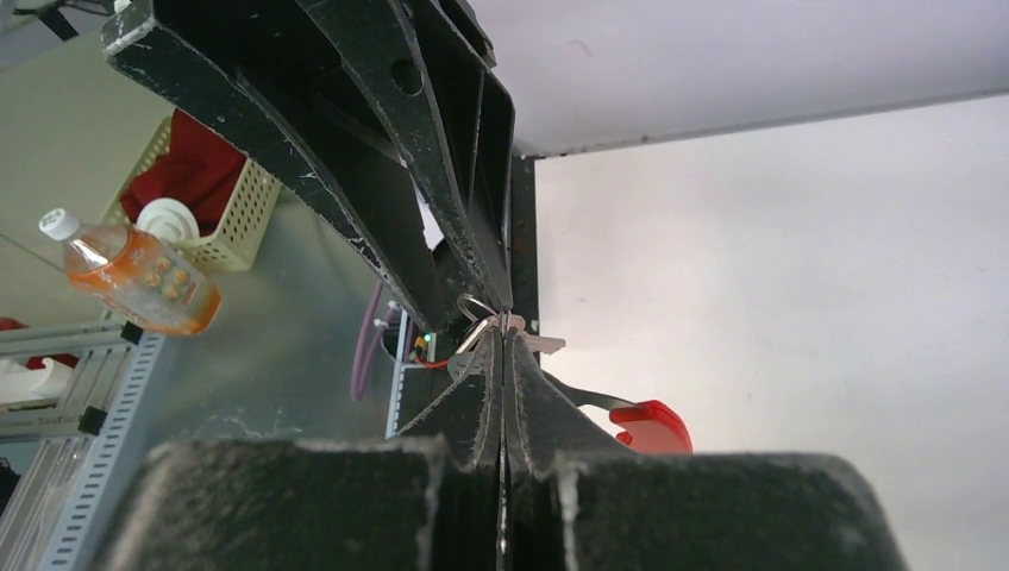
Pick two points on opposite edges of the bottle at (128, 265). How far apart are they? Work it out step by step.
Physical size ≈ 9.1 cm
Endpoints: (105, 304), (148, 233)
Apparent size = √((148 - 105)² + (304 - 233)²) = 83 px
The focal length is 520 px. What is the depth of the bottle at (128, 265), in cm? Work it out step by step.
Distance from the camera = focal length × physical size / apparent size = 520 × 9.1 / 83 = 57.0 cm
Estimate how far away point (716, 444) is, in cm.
47.6
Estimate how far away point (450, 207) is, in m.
0.152
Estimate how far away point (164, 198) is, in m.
0.717
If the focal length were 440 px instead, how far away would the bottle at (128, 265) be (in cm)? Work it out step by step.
Distance from the camera = focal length × physical size / apparent size = 440 × 9.1 / 83 = 48.2 cm
